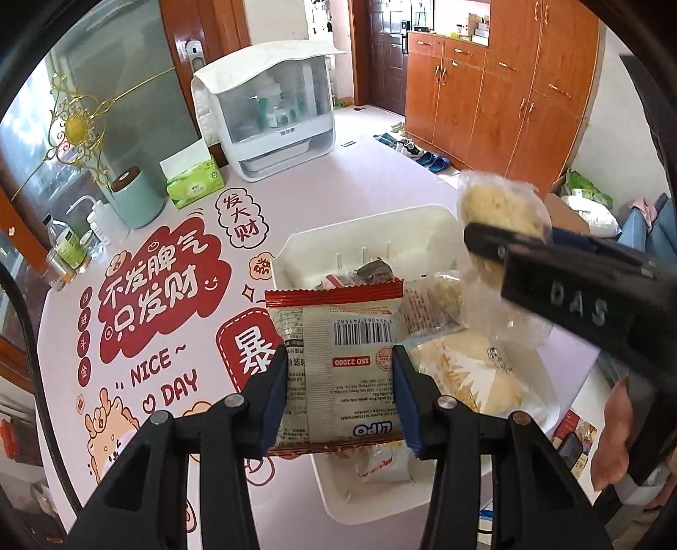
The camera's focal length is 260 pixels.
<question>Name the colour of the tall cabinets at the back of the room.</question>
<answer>The tall cabinets are reddish-brown.</answer>
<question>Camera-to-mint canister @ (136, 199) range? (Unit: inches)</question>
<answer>17 inches</answer>
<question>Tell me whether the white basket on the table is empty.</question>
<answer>No, the white basket has packaged snacks in it.</answer>
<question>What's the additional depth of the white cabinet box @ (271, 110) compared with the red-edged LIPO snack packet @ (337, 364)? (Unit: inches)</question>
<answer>13 inches</answer>
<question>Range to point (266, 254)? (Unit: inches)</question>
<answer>16 inches</answer>
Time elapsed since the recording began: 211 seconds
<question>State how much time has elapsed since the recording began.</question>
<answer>211 seconds have elapsed since the recording began.</answer>
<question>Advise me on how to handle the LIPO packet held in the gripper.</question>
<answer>Grip it gently to avoid crushing it.</answer>
